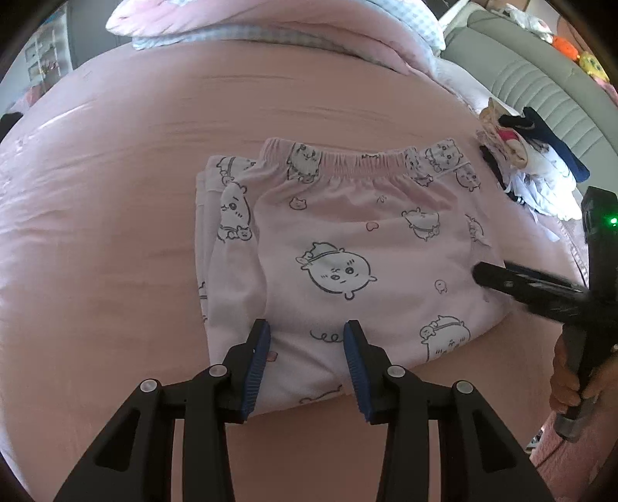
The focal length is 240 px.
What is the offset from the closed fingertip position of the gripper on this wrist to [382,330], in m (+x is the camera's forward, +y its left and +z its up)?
(0.002, -0.045, -0.005)

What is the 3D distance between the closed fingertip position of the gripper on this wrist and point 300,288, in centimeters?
2.2

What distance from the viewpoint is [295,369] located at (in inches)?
4.57

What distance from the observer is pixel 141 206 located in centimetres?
15.6

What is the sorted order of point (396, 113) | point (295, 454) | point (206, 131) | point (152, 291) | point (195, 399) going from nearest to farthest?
1. point (195, 399)
2. point (295, 454)
3. point (152, 291)
4. point (206, 131)
5. point (396, 113)

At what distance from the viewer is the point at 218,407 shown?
62mm

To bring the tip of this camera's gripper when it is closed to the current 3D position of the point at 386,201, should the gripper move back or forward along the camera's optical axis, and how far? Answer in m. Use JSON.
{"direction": "forward", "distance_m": 0.049}

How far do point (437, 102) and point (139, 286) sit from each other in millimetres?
631

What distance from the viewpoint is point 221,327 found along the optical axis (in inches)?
4.61

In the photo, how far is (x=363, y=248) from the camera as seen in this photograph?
0.154 metres

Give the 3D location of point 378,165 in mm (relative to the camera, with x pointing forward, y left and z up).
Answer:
(190, -63, 86)

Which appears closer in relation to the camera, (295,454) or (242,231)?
(295,454)

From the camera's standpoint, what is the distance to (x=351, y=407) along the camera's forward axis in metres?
0.122

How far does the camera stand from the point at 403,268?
15.1 cm

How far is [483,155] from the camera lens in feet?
1.049

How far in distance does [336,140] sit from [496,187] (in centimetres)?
27.2

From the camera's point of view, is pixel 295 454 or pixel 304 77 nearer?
pixel 295 454

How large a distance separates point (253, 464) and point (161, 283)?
125 millimetres

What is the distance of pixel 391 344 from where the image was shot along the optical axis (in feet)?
0.428

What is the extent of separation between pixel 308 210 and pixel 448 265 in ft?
0.373

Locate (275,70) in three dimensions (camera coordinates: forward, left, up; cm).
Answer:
(31.1, 5.2, 33.5)

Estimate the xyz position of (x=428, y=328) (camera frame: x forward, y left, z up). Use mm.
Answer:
(138, -80, -42)

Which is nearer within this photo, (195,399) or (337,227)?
(195,399)

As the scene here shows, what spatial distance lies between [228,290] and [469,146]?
17.69 inches

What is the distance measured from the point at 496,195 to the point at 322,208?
299 millimetres

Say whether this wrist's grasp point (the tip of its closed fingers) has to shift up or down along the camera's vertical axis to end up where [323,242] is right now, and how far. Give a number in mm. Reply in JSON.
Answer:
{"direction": "up", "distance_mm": 48}

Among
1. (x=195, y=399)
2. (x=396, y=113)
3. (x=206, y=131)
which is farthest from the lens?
(x=396, y=113)
